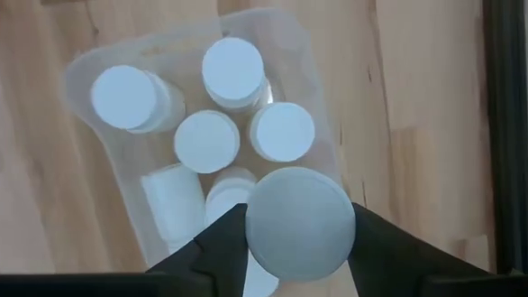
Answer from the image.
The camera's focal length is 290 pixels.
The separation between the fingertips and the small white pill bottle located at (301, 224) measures 1.8cm.
